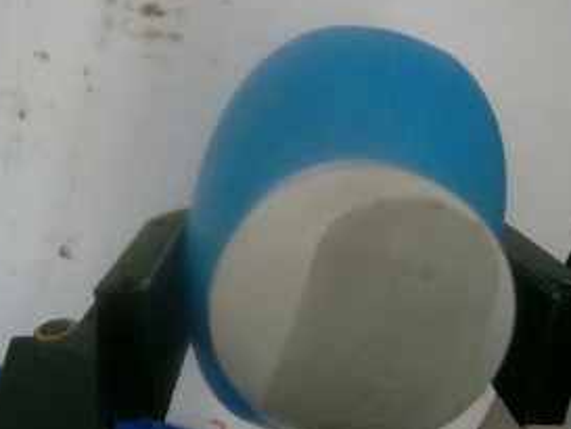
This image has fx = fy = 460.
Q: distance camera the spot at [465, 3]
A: The camera is 21.4 centimetres from the spot at [465, 3].
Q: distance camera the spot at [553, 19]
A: The camera is 21.5 centimetres from the spot at [553, 19].
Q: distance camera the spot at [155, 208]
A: The camera is 24.0 centimetres from the spot at [155, 208].
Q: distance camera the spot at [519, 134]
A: The camera is 22.6 centimetres from the spot at [519, 134].
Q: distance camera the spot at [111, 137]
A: The camera is 23.3 centimetres from the spot at [111, 137].
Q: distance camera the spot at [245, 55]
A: The camera is 22.2 centimetres from the spot at [245, 55].
